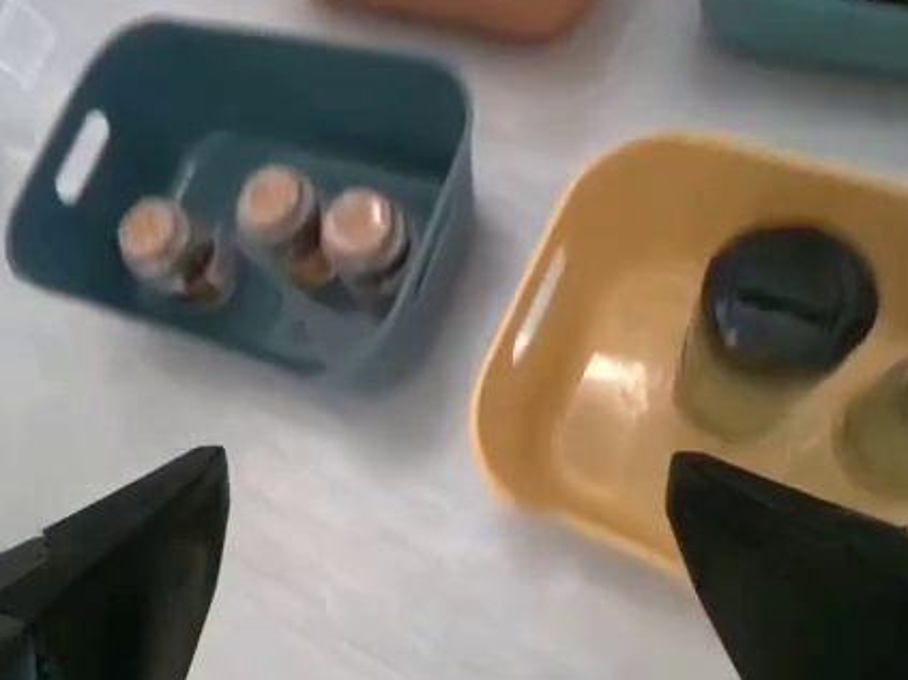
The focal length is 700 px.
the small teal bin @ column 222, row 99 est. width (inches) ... 8
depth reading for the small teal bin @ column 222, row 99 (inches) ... 15
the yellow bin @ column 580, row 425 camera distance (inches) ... 12
